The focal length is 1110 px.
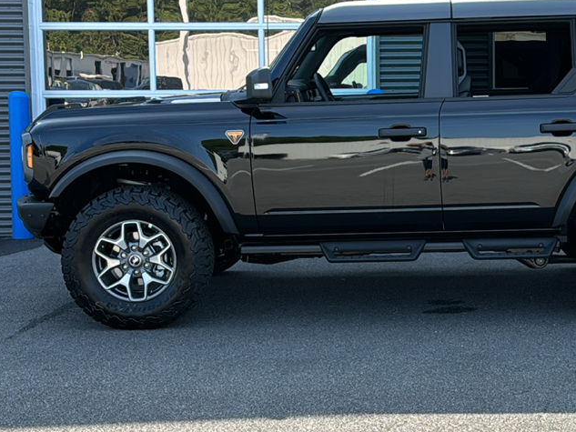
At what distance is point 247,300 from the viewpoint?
732 centimetres

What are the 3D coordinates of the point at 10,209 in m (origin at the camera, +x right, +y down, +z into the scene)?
(-2.55, -0.07, 10.67)

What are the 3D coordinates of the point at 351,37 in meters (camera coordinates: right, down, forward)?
(0.37, -1.05, 6.50)

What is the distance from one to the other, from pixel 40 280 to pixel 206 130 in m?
2.52

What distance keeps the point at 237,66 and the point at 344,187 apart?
464 cm

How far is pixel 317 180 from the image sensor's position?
6.36m

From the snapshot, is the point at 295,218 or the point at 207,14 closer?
the point at 295,218

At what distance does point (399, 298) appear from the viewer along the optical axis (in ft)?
23.7

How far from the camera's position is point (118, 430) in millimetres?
4683

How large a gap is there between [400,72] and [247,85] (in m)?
0.88

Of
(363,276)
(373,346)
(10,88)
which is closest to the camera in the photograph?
(373,346)

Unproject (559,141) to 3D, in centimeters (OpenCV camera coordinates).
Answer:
(153, -42, 617)

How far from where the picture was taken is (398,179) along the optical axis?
248 inches

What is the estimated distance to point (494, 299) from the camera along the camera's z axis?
7039mm

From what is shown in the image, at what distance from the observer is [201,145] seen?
643cm

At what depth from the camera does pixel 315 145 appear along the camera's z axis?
633 centimetres

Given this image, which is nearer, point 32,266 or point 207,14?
point 32,266

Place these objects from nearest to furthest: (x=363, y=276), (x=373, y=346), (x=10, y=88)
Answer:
(x=373, y=346), (x=363, y=276), (x=10, y=88)

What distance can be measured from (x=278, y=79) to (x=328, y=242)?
99 cm

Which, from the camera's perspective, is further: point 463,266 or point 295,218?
point 463,266

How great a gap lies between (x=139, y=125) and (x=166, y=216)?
0.55 m

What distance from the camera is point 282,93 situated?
253 inches

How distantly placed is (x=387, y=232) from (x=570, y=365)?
1494mm
